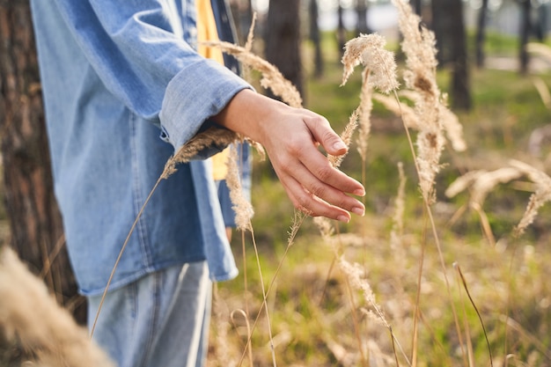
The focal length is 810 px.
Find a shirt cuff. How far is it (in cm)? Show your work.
Location: (196, 99)
Endpoints: (161, 137), (225, 68)
Size in pixels = √((225 - 161)² + (137 - 68)²) = 94 px
Actual size ≈ 11.5 cm
Distance from the camera = focal length × actual size / size in pixels = 810 × 11.5 / 94 = 99.1 cm
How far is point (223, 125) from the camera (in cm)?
100.7
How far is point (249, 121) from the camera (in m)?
0.947
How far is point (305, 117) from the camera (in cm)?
89.1
